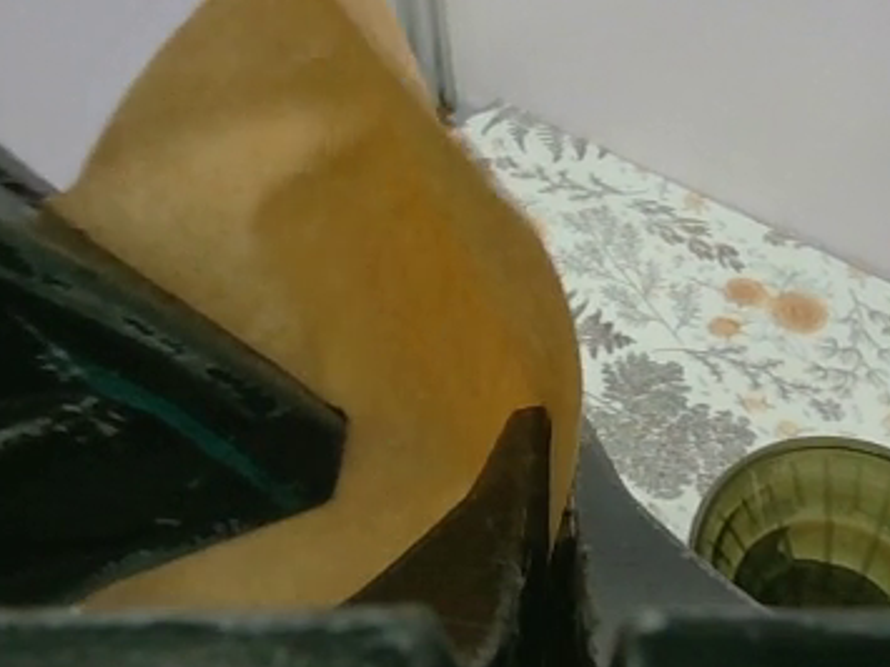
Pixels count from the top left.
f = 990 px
The side of the gripper that the brown paper coffee filter near x=279, y=174 is on is the left.
The brown paper coffee filter near x=279, y=174 sits 4.0 inches from the camera.
